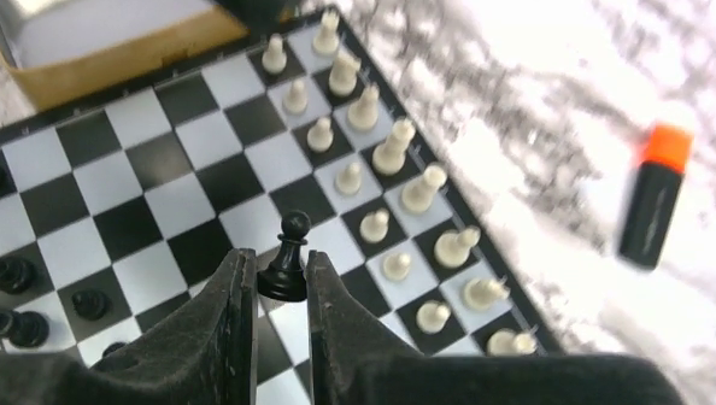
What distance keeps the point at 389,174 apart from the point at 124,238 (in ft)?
0.528

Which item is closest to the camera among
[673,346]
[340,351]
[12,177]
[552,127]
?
[340,351]

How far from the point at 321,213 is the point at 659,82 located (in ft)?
0.956

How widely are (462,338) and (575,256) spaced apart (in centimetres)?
10.5

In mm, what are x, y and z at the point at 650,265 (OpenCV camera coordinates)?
(183, 40, 351)

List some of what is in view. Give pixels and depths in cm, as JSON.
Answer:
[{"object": "single black pawn", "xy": [287, 250], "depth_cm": 14.2}, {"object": "gold tray", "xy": [136, 54], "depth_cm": 30.2}]

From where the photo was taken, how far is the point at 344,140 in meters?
0.330

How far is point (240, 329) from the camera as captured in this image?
94 millimetres

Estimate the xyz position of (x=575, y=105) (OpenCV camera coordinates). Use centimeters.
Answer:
(15.7, -7.1, 39.7)

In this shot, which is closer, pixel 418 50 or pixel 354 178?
pixel 354 178

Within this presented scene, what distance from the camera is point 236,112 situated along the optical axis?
0.322 meters

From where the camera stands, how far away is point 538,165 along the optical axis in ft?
1.221

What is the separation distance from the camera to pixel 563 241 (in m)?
0.355

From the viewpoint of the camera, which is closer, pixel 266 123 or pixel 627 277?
pixel 266 123

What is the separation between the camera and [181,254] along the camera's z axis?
28.5cm

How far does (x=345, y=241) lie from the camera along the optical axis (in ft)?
1.006

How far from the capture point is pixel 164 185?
0.296 m

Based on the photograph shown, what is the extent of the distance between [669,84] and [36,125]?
0.450m
